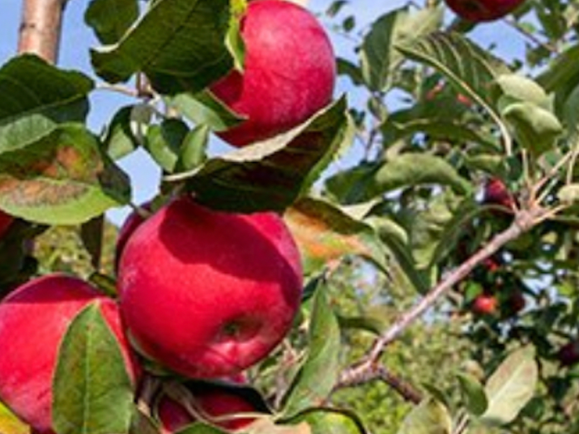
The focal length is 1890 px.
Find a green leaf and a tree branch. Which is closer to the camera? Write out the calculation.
Green leaf: at (8, 112), depth: about 78.1 cm
Tree branch: at (438, 291), depth: about 105.8 cm
Depths: 78.1 < 105.8
Answer: green leaf
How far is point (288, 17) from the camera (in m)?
0.83
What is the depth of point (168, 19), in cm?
75.3
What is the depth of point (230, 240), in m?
0.78
